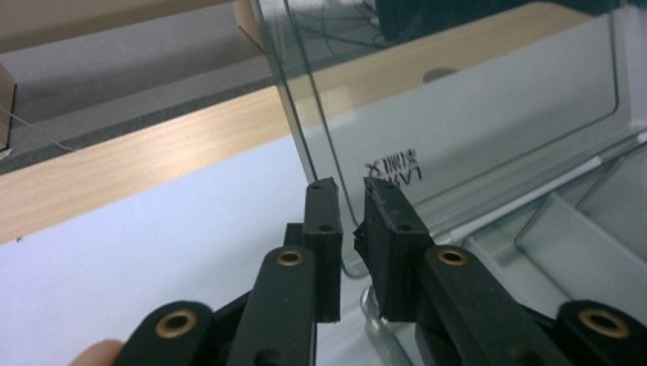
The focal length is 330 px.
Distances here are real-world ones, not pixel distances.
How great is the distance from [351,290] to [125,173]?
0.658 feet

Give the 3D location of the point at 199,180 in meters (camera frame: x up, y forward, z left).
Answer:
(0.002, 0.218, 0.082)

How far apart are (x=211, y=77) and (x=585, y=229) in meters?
1.677

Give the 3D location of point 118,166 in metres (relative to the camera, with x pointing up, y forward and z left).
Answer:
(0.013, 0.260, 0.162)

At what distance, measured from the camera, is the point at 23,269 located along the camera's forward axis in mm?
179

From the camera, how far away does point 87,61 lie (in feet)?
5.644

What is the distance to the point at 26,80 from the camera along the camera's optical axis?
5.276ft

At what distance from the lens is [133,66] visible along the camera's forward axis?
167.3 cm

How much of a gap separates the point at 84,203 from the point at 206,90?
4.573 feet

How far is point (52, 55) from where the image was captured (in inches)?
69.50

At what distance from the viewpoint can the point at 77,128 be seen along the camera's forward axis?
4.399ft

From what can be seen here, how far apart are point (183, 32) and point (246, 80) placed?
27.33 inches

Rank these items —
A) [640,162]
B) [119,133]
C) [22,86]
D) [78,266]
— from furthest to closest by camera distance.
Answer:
[22,86] → [119,133] → [78,266] → [640,162]

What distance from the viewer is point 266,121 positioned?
0.292 metres

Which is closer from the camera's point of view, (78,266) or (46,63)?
(78,266)

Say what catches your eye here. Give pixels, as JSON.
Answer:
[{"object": "lid", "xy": [472, 130]}]

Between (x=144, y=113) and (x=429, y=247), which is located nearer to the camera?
(x=429, y=247)

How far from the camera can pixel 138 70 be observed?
5.384ft
